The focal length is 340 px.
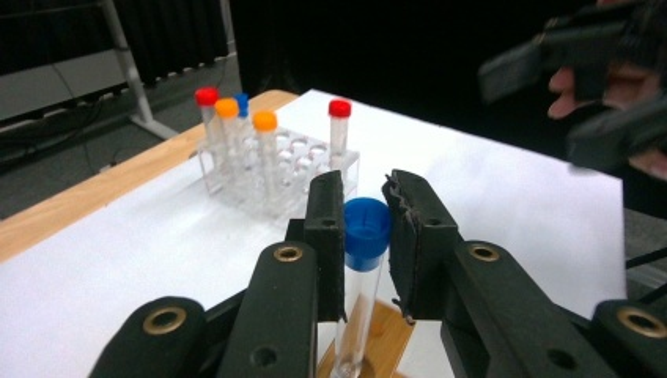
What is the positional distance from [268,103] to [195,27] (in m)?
2.051

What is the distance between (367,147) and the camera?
1.619 feet

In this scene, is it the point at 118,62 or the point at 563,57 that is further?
the point at 118,62

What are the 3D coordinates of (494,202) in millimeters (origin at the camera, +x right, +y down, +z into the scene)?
(193, 16, 404)

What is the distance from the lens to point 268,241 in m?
0.347

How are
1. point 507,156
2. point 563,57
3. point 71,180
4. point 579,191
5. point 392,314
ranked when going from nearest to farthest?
1. point 392,314
2. point 563,57
3. point 579,191
4. point 507,156
5. point 71,180

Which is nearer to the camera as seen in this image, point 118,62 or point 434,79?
point 434,79

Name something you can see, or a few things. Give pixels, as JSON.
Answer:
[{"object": "blue-capped tube", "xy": [362, 260]}]

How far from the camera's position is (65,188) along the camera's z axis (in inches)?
54.11

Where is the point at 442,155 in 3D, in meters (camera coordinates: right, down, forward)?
(0.156, -0.047, 0.480)

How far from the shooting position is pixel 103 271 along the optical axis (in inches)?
12.32

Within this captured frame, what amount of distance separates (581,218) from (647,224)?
1.270 meters

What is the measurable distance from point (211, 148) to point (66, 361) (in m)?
0.210

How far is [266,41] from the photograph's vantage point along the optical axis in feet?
4.806

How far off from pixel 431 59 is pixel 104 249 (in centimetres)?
106.2

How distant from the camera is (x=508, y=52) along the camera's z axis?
0.236 m

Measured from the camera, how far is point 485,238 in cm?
35.8

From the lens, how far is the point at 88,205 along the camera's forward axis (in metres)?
0.410
